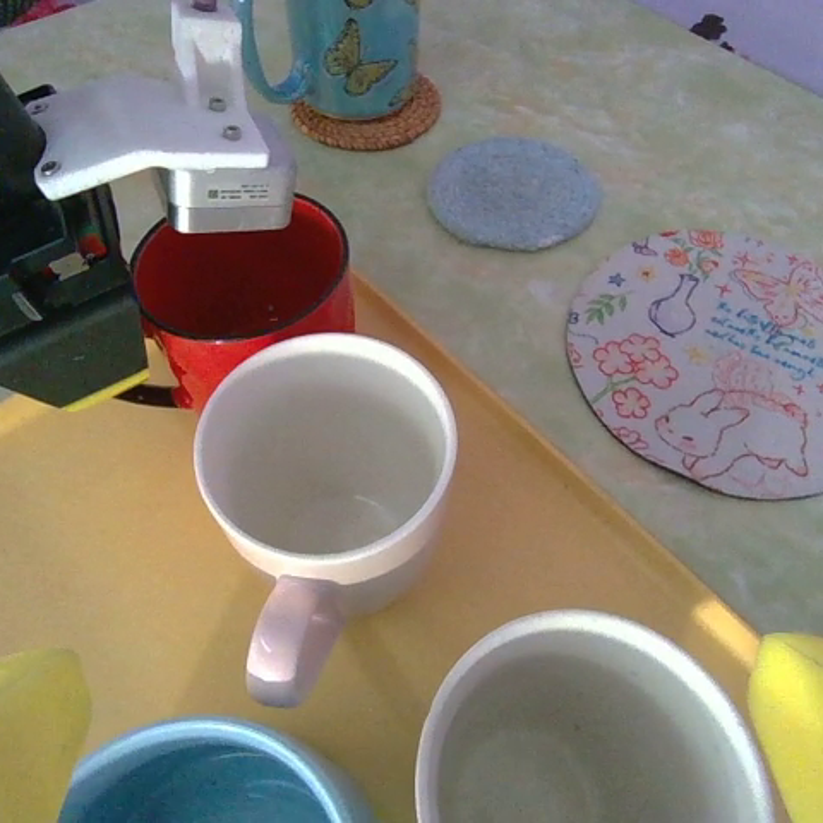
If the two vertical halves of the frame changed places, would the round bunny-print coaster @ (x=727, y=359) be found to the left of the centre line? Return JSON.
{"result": "yes"}
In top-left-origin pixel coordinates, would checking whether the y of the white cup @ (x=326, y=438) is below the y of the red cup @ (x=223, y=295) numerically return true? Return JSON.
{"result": "no"}
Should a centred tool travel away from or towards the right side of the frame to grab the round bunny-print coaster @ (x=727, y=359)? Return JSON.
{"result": "towards"}
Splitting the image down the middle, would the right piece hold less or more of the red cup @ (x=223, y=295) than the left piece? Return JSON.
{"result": "less"}
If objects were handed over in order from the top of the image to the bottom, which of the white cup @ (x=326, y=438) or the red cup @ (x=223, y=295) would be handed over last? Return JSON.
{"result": "the white cup"}
